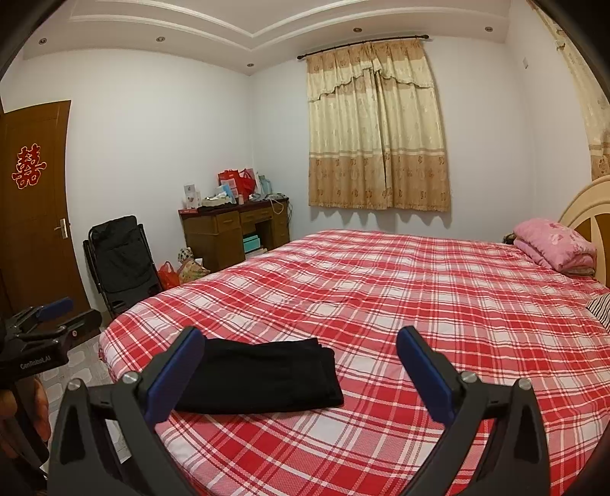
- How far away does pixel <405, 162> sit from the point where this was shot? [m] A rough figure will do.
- It's roughly 1.93 metres from the lens.
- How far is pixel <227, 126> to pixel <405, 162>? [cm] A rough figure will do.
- About 213 centimetres apart.
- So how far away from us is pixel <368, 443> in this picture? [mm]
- Maybe 242 millimetres.
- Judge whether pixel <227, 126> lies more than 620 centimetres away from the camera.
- No
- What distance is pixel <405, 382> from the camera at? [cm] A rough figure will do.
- 34 centimetres or so.
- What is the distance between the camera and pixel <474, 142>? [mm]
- It's 1514 millimetres away.
